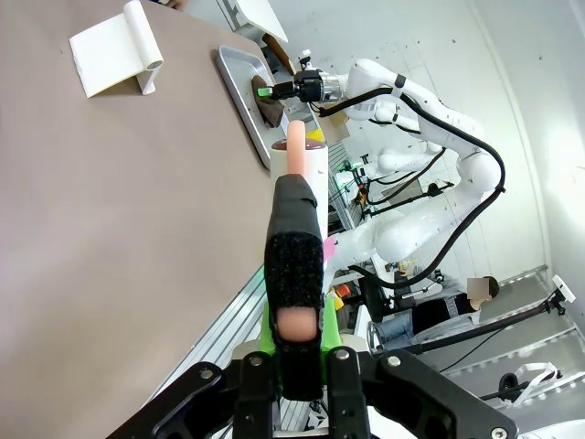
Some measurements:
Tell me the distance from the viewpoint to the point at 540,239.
Roughly 357.0 cm.
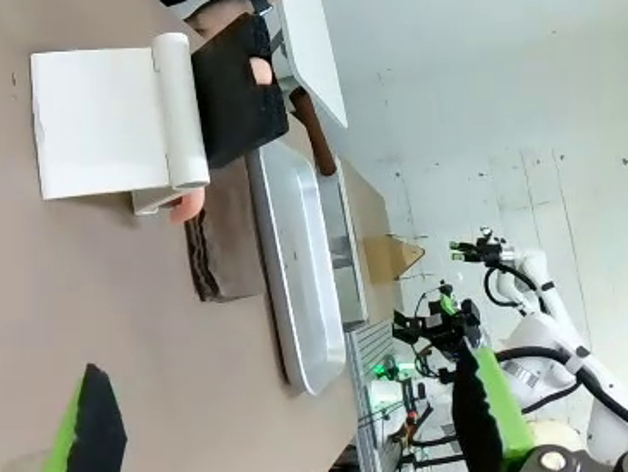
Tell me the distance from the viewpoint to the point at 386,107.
Roughly 426.4 cm.
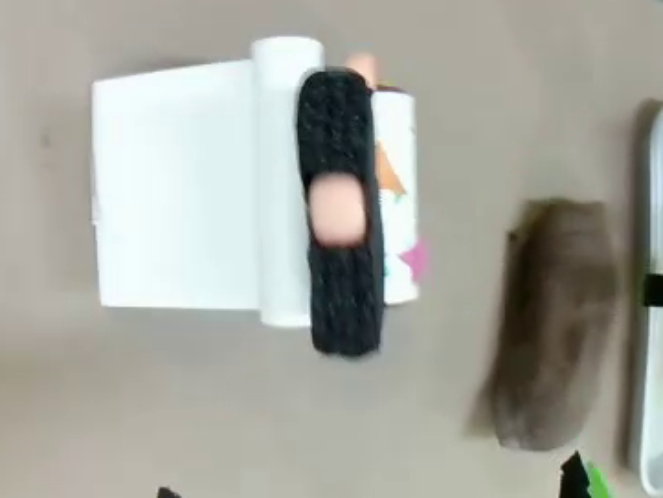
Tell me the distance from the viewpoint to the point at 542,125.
Roughly 45.7 cm.
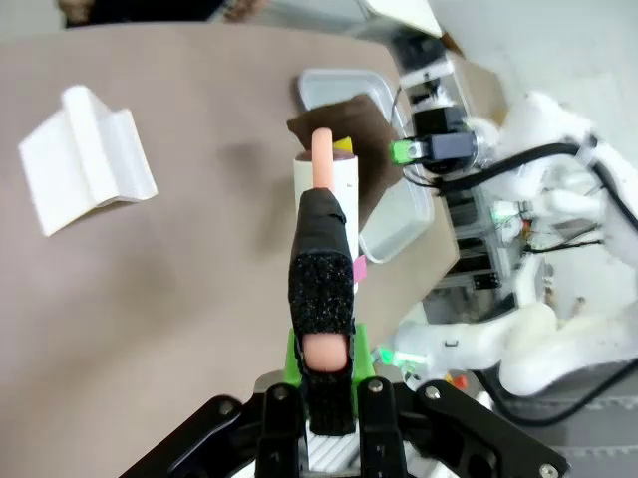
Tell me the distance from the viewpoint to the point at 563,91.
Roughly 272.7 cm.
